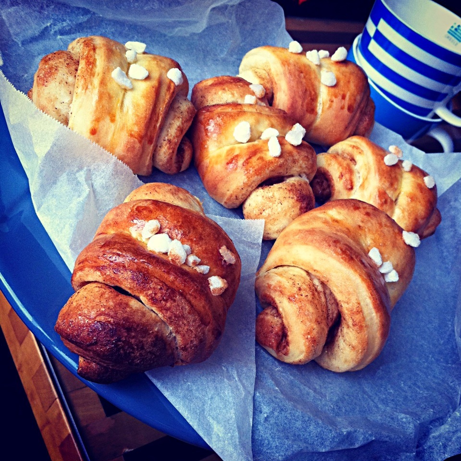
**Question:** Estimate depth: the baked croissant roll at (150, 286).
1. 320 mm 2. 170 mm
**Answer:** 1

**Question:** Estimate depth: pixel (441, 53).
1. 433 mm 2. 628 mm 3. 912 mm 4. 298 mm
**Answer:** 1

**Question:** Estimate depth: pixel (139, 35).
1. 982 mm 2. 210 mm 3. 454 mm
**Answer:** 3

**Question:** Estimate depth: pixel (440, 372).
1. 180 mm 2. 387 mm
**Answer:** 2

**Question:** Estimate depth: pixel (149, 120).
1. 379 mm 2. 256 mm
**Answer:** 1

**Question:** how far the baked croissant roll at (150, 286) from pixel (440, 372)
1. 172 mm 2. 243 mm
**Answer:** 1

